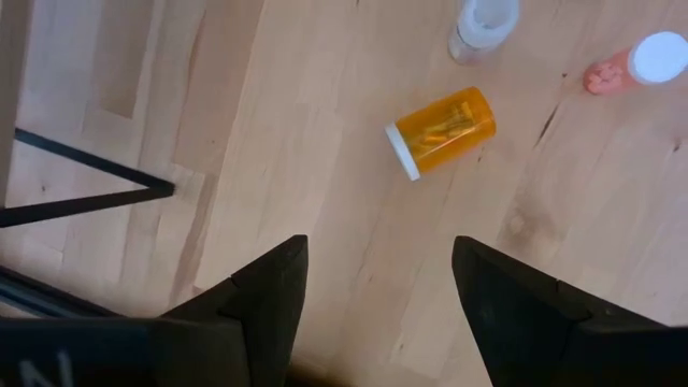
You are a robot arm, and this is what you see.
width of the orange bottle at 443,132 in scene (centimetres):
4.1
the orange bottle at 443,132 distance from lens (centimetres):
23.6
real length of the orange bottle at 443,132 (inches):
2.7
